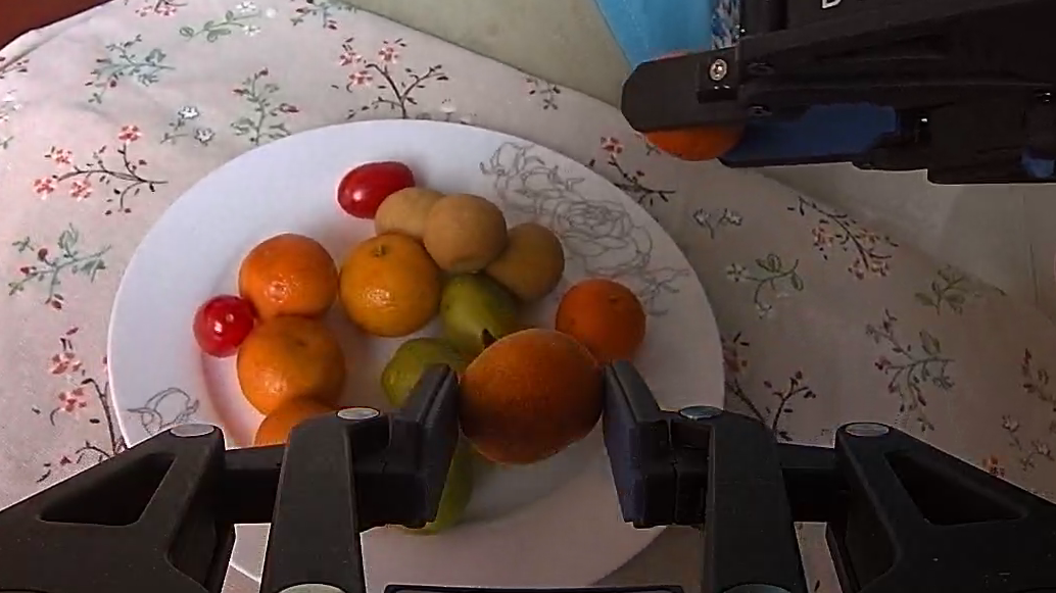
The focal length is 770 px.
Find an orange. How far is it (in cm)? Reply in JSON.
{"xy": [390, 277], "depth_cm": 23.7}
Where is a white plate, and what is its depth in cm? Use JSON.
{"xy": [543, 526], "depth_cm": 20.1}
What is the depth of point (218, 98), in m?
0.329
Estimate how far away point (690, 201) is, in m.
0.330
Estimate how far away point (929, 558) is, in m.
0.062
